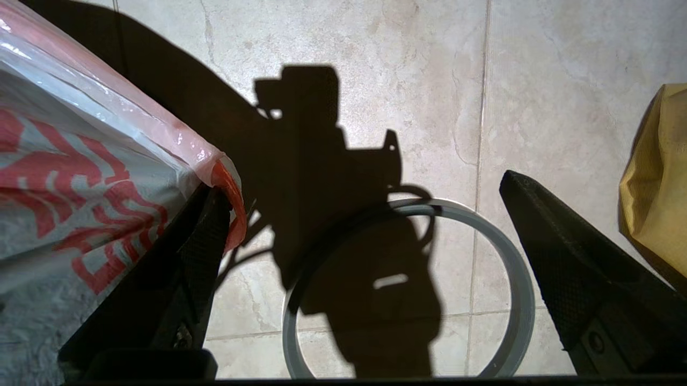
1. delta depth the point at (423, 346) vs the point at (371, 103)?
6.2 cm
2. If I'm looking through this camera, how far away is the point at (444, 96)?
30.5 cm
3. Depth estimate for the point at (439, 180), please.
32.3 cm
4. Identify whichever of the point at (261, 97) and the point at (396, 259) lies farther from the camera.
the point at (396, 259)
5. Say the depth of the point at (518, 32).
30.0 cm
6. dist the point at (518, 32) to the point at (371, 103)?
14.5 cm
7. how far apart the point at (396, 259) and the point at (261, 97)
19.4 cm
